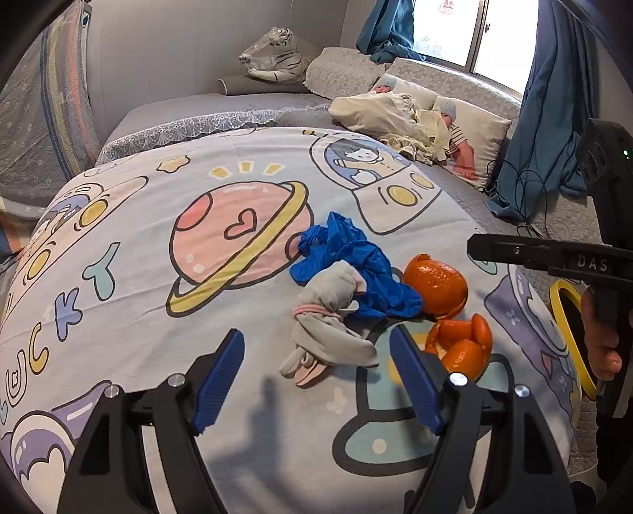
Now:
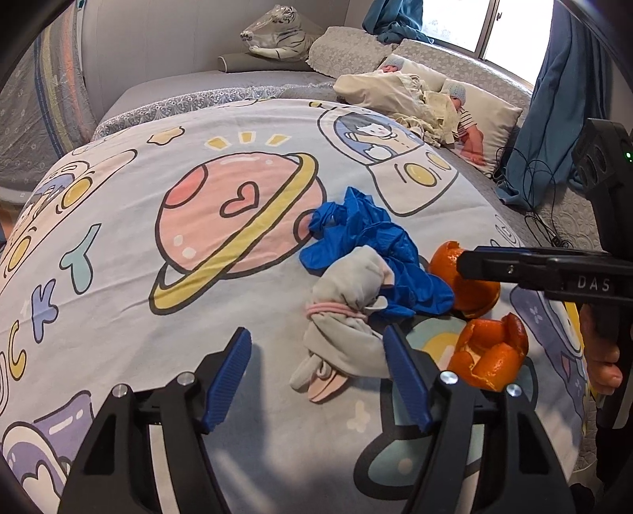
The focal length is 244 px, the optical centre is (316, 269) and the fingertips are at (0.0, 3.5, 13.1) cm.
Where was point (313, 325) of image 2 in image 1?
[298, 323]
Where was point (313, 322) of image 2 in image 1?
[298, 321]
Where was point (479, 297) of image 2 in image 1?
[447, 302]
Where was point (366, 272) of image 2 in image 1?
[339, 281]
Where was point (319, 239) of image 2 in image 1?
[306, 256]
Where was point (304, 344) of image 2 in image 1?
[291, 340]
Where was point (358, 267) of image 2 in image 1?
[333, 277]
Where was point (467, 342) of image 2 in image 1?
[434, 339]
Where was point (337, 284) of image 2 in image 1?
[316, 290]
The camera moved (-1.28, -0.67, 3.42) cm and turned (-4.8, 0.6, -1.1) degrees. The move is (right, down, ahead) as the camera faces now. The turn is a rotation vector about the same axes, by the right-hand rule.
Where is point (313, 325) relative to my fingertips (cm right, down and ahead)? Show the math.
Same point in image 1: (298, 323)
Lens distortion: small
With the camera's turn undone = (298, 323) rotated by (4.8, -0.6, 1.1) degrees = (295, 302)
Shift in y = 302 - 325 = -23 px
Pixels from centre = 302 - 269 = 33 px
Depth = (focal length * move down - pixels from centre * move ahead) / shift = (244 * (-0.67) - 33 * 3.42) / (-23) = (-163.48 - 112.86) / (-23) = -276.34 / (-23) = 12.0 cm
Right of the camera = (x - centre x) * depth / focal length = (313 - 316) * 12.0 / 244 = -0.1 cm
Down from the camera = (y - centre y) * depth / focal length = (325 - 269) * 12.0 / 244 = 2.8 cm
From the fingertips = (right, down, depth) - fingertips = (-0.1, 2.8, 12.0) - (0.0, 3.5, 13.1) = (-0.1, -0.7, -1.1) cm
Between the fingers? yes
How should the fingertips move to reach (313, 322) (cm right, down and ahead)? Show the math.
Same point in image 1: (298, 321)
Lens distortion: small
With the camera's turn undone = (298, 321) rotated by (4.8, -0.6, 1.1) degrees = (295, 300)
Shift in y = 300 - 322 = -22 px
Pixels from centre = 300 - 269 = 31 px
Depth = (focal length * move down - pixels from centre * move ahead) / shift = (244 * (-0.67) - 31 * 3.42) / (-22) = (-163.48 - 106.02) / (-22) = -269.5 / (-22) = 12.2 cm
Right of the camera = (x - centre x) * depth / focal length = (313 - 316) * 12.2 / 244 = -0.1 cm
Down from the camera = (y - centre y) * depth / focal length = (322 - 269) * 12.2 / 244 = 2.6 cm
From the fingertips = (right, down, depth) - fingertips = (-0.1, 2.6, 12.2) - (0.0, 3.5, 13.1) = (-0.1, -0.9, -0.9) cm
Between the fingers? yes
